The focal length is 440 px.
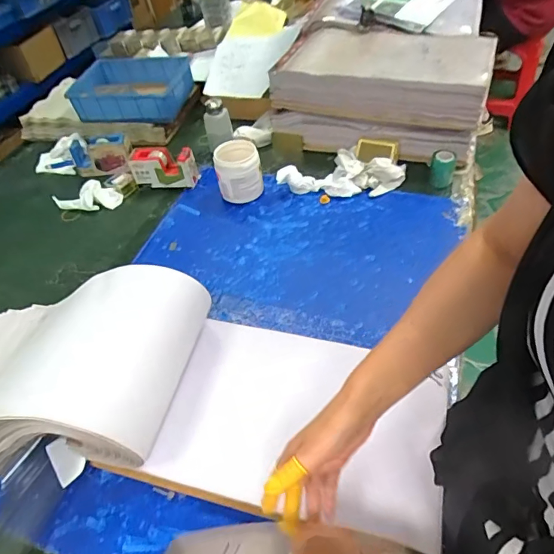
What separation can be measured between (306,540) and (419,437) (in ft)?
0.742

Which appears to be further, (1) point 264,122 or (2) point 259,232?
(1) point 264,122

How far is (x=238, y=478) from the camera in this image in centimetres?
56.1

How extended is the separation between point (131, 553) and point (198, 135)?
0.945 m

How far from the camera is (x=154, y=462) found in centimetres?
56.7

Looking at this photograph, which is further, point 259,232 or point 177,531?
point 259,232

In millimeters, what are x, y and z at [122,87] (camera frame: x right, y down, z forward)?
(-424, -519, 1211)

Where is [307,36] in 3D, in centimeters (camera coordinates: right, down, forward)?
(7.8, -61.1, 111.8)

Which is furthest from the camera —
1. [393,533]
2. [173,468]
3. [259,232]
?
[259,232]

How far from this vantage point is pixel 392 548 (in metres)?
0.403

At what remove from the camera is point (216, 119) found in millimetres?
1065

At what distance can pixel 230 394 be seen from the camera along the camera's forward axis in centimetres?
63.0

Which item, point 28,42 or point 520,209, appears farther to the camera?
point 28,42

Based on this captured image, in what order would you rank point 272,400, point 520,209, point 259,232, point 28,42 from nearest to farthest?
point 520,209 < point 272,400 < point 259,232 < point 28,42

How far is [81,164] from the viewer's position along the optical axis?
41.41 inches

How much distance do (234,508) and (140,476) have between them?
0.437ft

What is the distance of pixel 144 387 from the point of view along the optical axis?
644 mm

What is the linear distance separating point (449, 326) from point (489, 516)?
16.6 centimetres

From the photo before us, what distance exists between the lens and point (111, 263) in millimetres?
880

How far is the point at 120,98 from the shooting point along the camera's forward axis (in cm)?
110.0

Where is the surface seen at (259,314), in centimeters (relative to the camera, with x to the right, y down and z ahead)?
(-3.0, 6.6, 77.0)

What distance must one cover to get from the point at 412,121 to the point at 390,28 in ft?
0.954

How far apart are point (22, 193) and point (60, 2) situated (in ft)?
4.941
